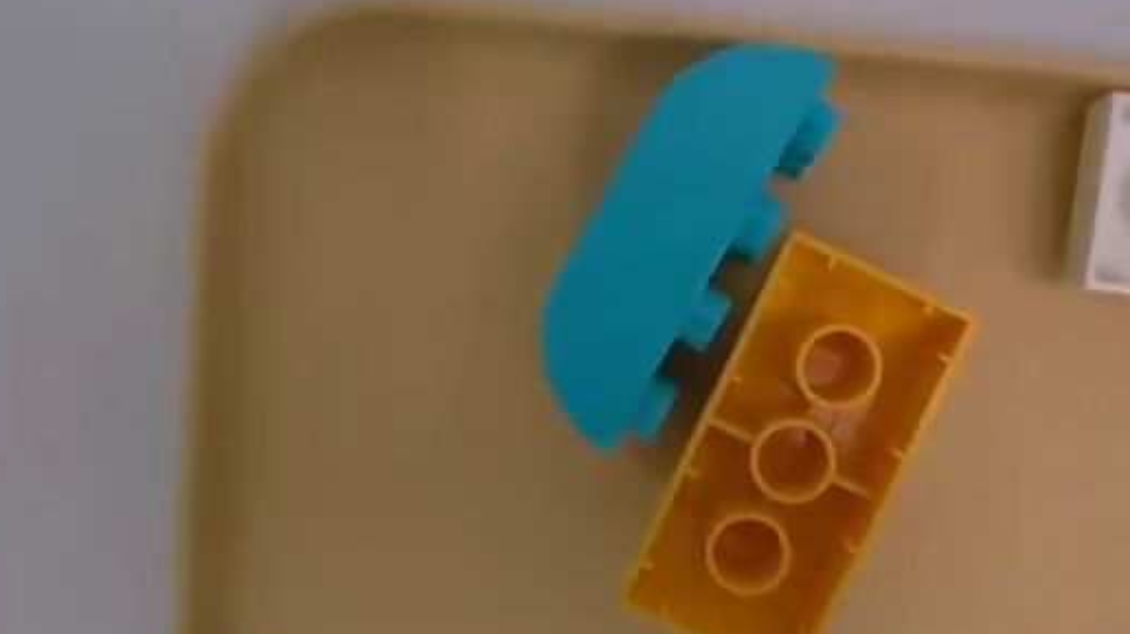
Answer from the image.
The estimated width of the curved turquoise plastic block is 2.0 cm.
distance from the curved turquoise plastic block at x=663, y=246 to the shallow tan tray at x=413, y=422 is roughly 6.4 cm
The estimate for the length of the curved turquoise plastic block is 6.2 cm.
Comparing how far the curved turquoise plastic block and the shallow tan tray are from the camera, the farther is the shallow tan tray.
